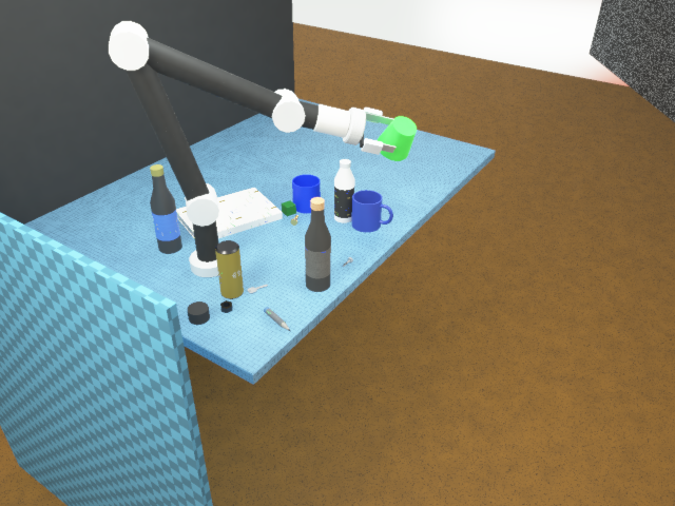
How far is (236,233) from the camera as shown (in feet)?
5.31

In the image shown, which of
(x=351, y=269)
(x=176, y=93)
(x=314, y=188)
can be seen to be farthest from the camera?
(x=176, y=93)

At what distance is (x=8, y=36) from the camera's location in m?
1.44

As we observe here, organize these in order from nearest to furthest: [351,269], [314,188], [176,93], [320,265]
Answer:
[320,265]
[351,269]
[314,188]
[176,93]

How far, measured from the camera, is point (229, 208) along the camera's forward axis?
1687 millimetres

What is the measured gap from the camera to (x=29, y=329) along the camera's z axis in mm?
1275

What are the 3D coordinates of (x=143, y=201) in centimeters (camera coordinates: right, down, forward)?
(-56.6, -15.0, 175.2)

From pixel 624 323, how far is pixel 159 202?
79.75 inches

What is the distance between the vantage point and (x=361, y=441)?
2028 millimetres

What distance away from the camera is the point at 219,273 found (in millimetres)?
1352

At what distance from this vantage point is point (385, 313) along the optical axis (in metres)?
2.58

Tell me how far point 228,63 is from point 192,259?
3.062ft

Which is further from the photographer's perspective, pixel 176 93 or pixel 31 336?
pixel 176 93

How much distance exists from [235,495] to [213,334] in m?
0.81

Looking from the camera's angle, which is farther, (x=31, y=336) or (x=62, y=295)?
(x=31, y=336)

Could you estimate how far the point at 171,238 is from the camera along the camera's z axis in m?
1.51

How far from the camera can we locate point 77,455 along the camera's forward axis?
151.3 centimetres

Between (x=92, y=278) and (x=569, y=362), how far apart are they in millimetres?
1931

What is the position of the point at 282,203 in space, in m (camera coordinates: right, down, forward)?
(-0.157, -0.139, 1.694)

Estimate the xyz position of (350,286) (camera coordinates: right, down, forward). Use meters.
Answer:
(0.032, 0.080, 1.446)

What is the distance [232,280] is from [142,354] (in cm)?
36.8

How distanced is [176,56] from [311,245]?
0.48 meters
